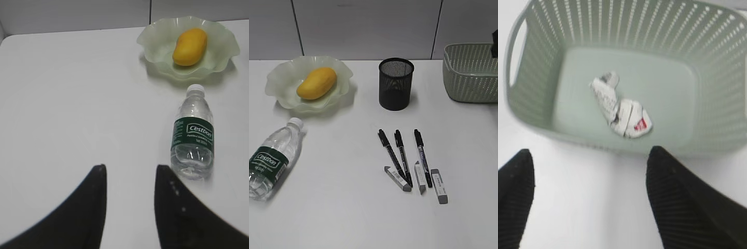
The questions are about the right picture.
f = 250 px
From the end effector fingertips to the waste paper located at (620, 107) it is sixteen centimetres.
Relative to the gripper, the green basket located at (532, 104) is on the left.
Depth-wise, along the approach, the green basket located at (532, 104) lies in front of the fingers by thirteen centimetres.
